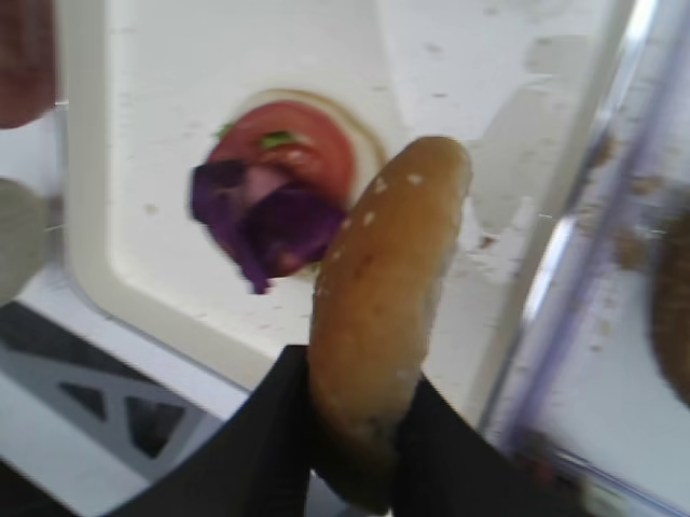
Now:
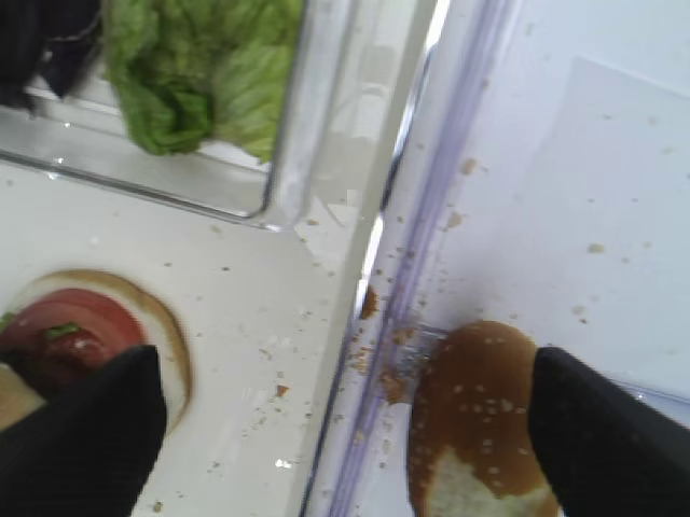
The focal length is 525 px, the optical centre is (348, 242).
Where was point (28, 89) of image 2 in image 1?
out of view
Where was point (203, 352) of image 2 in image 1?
hidden
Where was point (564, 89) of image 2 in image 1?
out of view
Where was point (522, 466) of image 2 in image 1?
out of view
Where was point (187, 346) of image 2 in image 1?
hidden
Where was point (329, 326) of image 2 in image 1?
[551, 171]
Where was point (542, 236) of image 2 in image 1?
out of view
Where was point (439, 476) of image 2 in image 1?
out of view
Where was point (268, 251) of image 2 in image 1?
[497, 75]
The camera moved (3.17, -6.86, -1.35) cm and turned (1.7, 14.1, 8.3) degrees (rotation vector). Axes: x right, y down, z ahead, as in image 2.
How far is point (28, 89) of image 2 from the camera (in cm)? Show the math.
Same point in image 1: out of view, so can't triangulate
Depth: about 22.3 cm
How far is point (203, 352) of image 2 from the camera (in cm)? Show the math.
Same point in image 1: hidden, so can't triangulate
Depth: about 25.4 cm
